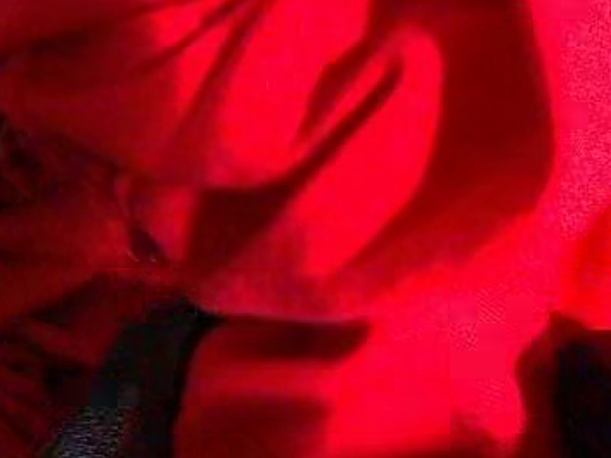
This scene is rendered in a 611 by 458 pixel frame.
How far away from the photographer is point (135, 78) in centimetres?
7.9

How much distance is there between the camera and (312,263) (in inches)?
3.03

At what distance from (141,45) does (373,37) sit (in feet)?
0.084

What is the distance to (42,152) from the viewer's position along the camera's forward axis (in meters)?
0.087

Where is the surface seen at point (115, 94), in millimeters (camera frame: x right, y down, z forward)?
(-21, -15, 80)

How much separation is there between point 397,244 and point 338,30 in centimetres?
2.5

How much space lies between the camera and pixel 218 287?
3.17 inches

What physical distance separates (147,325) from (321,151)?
0.030 m

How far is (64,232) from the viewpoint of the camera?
9.1cm

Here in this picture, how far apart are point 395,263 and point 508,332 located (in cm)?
2.0

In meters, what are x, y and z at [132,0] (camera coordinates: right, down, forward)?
(-0.018, -0.024, 0.077)

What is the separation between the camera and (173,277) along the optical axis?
88 millimetres

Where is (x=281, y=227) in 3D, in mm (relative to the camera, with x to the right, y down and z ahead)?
(-3, 0, 77)

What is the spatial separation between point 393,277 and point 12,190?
0.165ft

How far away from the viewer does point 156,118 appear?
0.079 meters

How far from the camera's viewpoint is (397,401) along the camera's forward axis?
7.7cm

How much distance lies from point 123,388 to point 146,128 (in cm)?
2.8

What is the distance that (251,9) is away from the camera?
7.9cm
